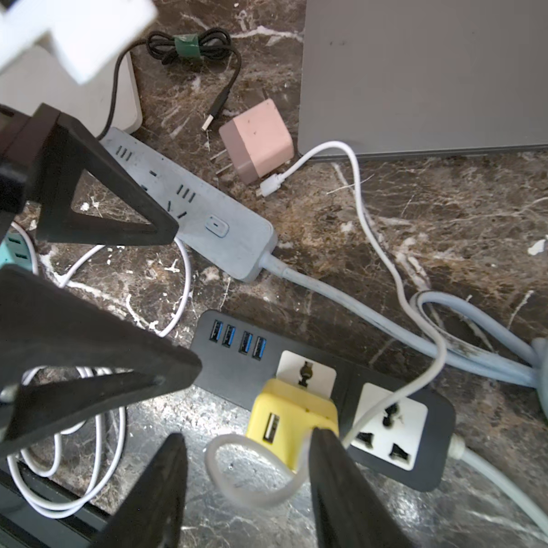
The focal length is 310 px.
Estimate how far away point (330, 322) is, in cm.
21.6
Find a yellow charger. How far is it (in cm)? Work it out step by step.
Location: (289, 409)
Opposite edges: (271, 450), (313, 393)
Span in the image = √((313 - 271)² + (450 - 393)²) = 71 px
Physical span ≈ 3.5 cm
Distance = focal length · physical span / span in the image = 310 · 3.5 / 71 = 15.3 cm
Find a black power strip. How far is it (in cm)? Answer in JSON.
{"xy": [243, 352], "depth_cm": 19.9}
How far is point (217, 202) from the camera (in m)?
0.223
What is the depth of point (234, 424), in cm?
22.3
